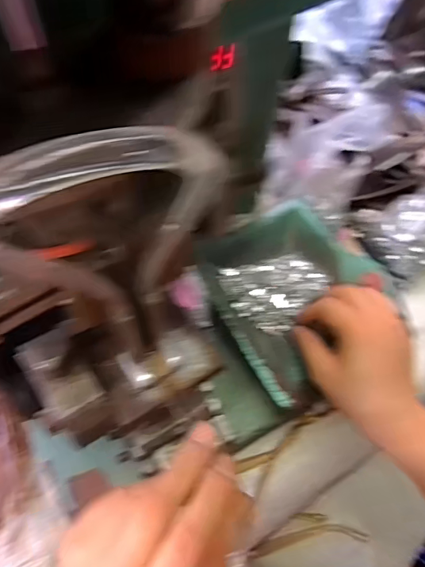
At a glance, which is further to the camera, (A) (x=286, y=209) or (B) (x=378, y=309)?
(A) (x=286, y=209)

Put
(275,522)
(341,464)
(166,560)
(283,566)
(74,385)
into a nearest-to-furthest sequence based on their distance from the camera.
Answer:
(166,560) → (74,385) → (275,522) → (283,566) → (341,464)

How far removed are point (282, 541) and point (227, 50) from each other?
1.605ft

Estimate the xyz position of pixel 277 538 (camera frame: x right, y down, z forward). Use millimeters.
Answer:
(75, 301, 489)

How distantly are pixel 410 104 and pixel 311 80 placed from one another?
197 millimetres

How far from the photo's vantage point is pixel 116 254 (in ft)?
0.618

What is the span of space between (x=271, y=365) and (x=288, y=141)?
317mm

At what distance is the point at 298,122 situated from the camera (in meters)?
0.589

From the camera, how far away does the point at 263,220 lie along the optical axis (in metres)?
0.515

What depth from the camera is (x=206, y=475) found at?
0.698 ft

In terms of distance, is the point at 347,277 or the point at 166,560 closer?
the point at 166,560

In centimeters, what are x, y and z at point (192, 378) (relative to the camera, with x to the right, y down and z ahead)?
(-1.3, 6.3, 27.9)

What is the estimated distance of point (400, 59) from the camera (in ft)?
2.806

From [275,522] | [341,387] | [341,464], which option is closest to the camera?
[341,387]

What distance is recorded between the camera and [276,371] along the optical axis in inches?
16.16

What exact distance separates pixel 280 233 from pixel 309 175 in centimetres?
10.7

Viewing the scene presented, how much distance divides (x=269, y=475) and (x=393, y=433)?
13.1 centimetres

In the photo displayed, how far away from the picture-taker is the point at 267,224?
51.4cm

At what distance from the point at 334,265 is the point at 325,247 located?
0.023 meters

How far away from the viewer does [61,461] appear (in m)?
0.389

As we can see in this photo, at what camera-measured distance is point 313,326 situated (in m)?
0.415

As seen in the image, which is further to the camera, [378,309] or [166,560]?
[378,309]

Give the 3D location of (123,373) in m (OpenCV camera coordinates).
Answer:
(-0.056, 0.058, 0.269)
